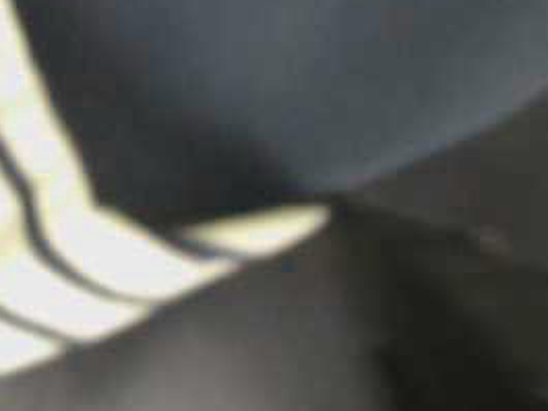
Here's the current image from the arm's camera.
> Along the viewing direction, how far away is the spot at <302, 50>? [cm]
27.7
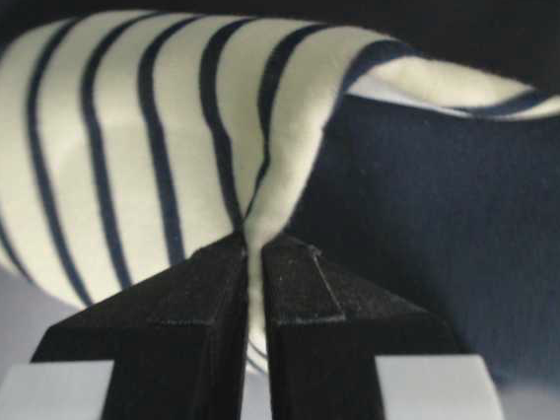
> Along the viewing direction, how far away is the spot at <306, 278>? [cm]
10.4
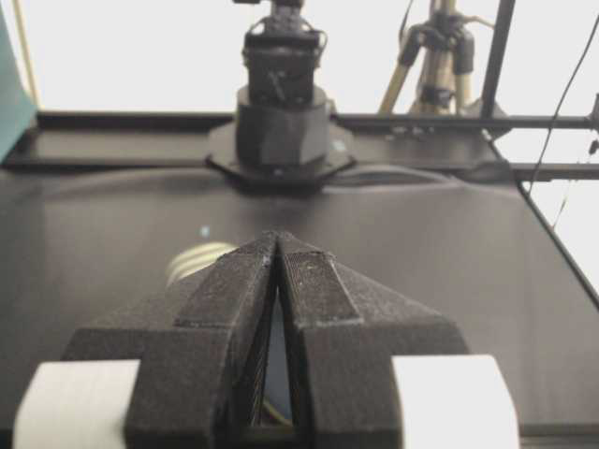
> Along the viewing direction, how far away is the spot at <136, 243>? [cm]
68.8
